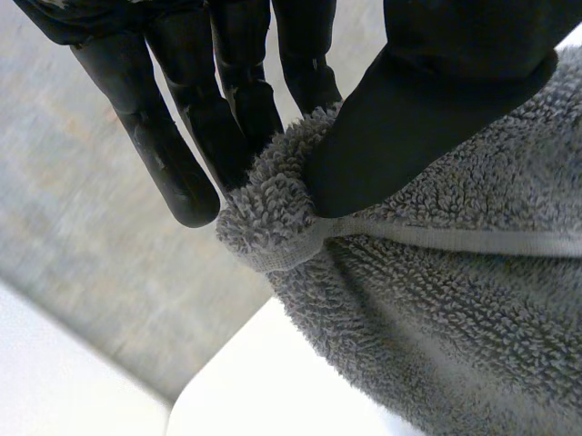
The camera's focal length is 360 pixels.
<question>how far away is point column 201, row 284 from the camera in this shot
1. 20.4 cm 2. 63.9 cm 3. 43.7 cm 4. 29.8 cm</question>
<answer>2</answer>
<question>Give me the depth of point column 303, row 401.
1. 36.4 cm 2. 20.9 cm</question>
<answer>1</answer>
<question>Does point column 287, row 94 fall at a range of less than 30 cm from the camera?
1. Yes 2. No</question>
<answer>2</answer>
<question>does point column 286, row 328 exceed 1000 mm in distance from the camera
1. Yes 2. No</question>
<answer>2</answer>
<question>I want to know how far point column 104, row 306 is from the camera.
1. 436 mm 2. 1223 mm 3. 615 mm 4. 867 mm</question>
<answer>3</answer>
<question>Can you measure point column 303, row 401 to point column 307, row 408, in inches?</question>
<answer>0.6 in</answer>
